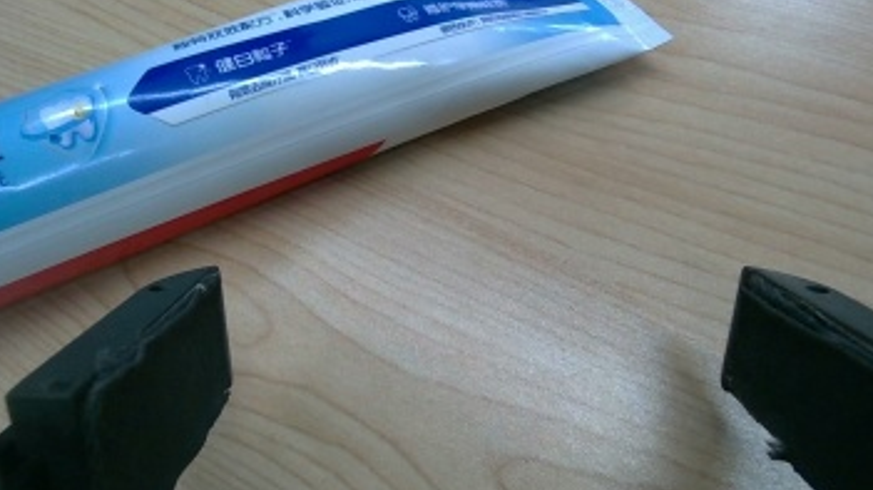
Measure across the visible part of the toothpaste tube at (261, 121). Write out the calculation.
Real span ~ 3.6 cm
Endpoints: (228, 25), (285, 187)
Span in pixels = sqrt((285 - 228)**2 + (187 - 25)**2) = 172 px
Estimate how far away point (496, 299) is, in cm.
11.7
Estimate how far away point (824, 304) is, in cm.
7.2
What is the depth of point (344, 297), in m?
0.12
